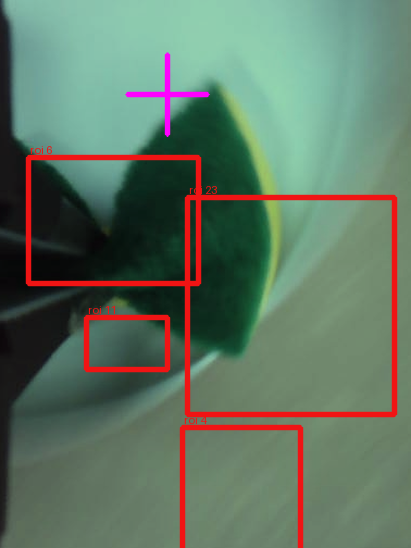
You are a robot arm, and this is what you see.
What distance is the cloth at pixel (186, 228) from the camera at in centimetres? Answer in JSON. {"value_cm": 12.1}
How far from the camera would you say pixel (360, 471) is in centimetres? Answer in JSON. {"value_cm": 39.1}
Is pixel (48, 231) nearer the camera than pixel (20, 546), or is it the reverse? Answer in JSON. {"value": "pixel (48, 231)"}
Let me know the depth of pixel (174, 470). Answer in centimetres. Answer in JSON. {"value_cm": 32.0}
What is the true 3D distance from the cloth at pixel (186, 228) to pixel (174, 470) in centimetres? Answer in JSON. {"value_cm": 24.3}
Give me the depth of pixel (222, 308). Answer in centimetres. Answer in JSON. {"value_cm": 13.1}
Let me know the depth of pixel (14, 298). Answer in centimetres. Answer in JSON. {"value_cm": 9.0}
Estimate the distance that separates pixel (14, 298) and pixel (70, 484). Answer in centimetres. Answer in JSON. {"value_cm": 23.9}
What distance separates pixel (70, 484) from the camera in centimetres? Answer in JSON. {"value_cm": 29.2}
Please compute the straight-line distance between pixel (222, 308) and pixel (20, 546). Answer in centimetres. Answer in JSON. {"value_cm": 24.3}
